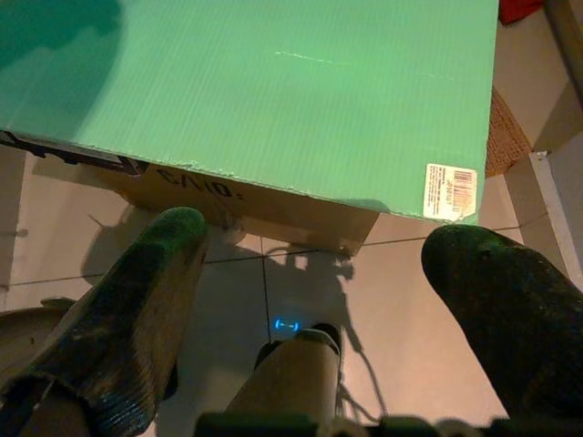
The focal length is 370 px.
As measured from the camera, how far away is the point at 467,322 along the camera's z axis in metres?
0.086

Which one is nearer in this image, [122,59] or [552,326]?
[552,326]

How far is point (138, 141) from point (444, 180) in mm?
162

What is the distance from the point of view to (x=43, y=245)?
751mm

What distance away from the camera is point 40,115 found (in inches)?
7.84

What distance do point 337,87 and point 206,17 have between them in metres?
0.088

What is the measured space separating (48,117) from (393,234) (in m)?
0.570

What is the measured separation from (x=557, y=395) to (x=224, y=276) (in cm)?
64.6

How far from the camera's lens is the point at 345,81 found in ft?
0.672

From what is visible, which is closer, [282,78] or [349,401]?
[282,78]

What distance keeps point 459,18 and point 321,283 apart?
49.7 centimetres

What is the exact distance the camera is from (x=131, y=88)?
202mm

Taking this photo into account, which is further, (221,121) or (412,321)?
(412,321)

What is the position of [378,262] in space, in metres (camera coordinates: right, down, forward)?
(0.155, 0.086, 0.653)

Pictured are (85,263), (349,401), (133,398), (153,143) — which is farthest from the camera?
(85,263)

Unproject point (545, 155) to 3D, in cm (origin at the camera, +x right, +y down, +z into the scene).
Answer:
(41.5, -9.6, 59.7)

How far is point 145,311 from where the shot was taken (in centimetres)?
6.3

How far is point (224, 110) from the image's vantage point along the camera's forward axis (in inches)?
7.73

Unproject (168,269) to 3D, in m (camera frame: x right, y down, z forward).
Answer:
(-0.024, 0.011, 0.073)

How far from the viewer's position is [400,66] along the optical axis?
0.211 meters

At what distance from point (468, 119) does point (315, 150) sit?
0.291 feet

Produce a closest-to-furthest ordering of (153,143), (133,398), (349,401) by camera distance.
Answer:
(133,398) → (153,143) → (349,401)

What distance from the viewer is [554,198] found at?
0.583 m
